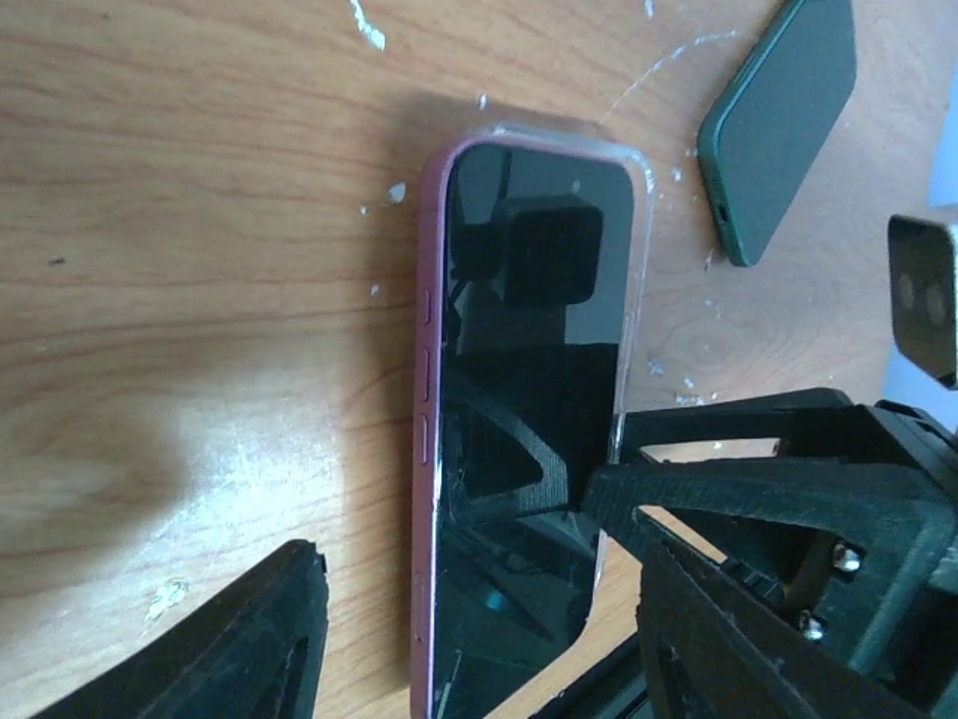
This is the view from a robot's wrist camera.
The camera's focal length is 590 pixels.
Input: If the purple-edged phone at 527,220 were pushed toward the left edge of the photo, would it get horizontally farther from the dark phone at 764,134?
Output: yes
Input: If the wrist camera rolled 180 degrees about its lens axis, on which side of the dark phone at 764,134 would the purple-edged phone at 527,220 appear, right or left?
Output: right
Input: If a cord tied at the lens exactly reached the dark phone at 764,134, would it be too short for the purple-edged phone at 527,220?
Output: no
